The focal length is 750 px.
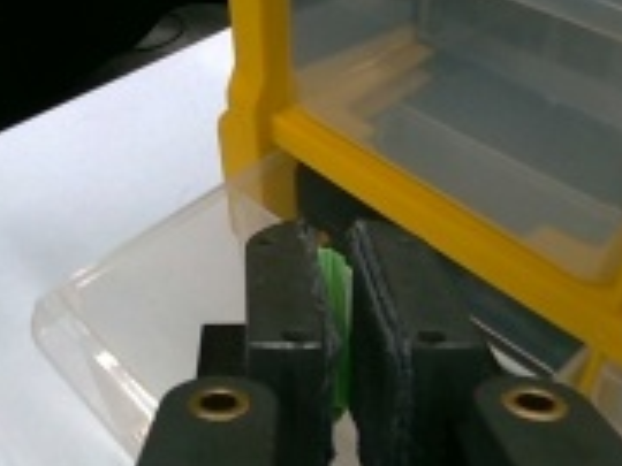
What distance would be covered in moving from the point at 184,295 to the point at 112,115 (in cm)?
25.4

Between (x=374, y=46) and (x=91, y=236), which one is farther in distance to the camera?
(x=91, y=236)

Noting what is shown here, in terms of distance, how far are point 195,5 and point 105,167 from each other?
1.150 metres

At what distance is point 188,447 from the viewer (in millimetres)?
62

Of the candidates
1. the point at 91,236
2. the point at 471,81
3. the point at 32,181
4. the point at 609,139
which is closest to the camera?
the point at 609,139

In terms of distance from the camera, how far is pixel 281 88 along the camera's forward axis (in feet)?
0.782

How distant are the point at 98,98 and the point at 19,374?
21.9 cm

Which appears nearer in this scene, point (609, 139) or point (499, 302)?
point (609, 139)

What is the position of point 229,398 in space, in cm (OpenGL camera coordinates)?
(-0.8, -1.6, -7.0)

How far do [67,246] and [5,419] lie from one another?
0.343 feet

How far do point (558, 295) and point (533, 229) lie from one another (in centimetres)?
1.7

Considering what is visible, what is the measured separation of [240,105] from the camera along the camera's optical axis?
0.244 m

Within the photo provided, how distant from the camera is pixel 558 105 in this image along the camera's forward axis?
17.7 centimetres

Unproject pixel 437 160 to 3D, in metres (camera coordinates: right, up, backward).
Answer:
(0.034, 0.020, -0.207)

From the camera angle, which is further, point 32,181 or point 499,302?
point 32,181

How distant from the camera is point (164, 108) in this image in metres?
0.469

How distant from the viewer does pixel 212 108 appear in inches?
18.43

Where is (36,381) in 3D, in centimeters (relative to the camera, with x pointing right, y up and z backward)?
(-11.8, -6.4, -31.6)

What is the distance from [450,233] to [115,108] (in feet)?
1.049

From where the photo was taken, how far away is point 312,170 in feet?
0.839

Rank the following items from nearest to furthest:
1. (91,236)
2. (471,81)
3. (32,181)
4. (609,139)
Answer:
(609,139)
(471,81)
(91,236)
(32,181)

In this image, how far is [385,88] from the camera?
21.4cm

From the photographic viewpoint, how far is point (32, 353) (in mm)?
327
